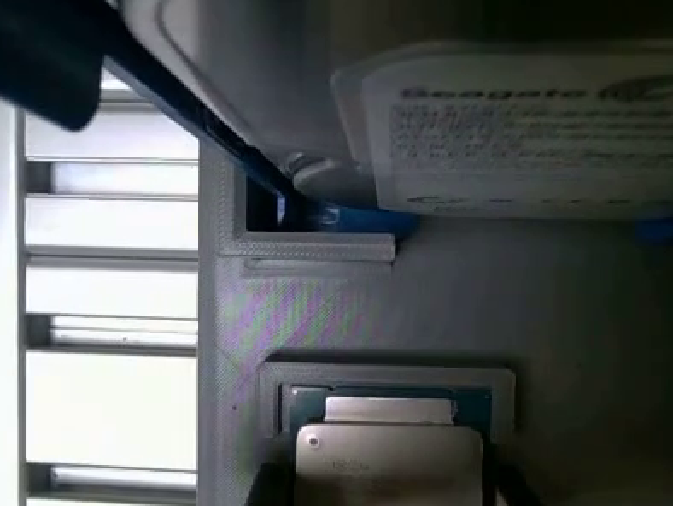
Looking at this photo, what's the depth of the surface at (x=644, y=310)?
roughly 6.1 in

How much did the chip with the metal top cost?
I can't tell its price from the photo.

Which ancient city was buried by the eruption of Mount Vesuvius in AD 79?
Pompeii

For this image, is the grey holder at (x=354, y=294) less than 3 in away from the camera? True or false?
false

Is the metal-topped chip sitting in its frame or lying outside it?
It's sitting in its frame.

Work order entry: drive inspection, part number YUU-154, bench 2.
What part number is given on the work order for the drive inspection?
The part number is YUU-154.

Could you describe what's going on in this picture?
A grey surface with raised frames holds computer parts, seen up close. A metal-topped chip sits in a frame at the bottom, and a labelled metal device looms at the top with blue pieces by it. Bright silver metal bars run down the left side.

